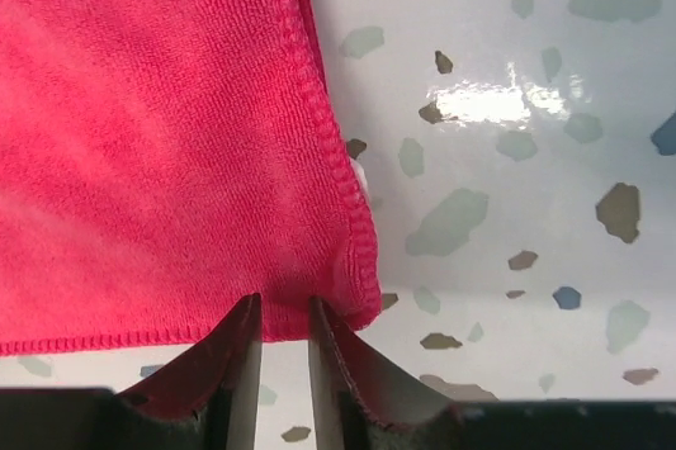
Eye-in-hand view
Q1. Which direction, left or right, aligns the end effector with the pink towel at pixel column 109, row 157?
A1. left

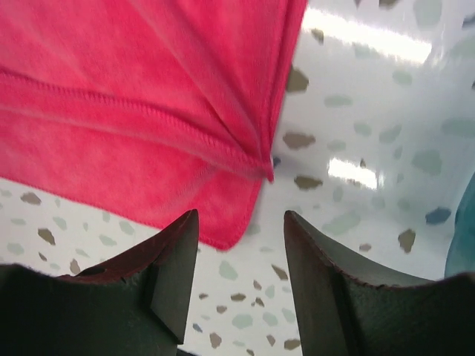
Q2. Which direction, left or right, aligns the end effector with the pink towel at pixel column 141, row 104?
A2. left

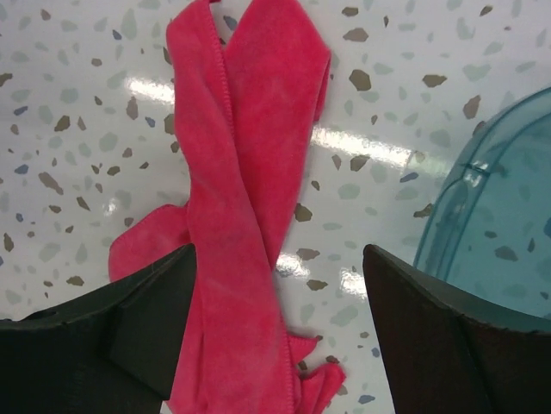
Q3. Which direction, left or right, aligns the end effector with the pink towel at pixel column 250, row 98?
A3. left

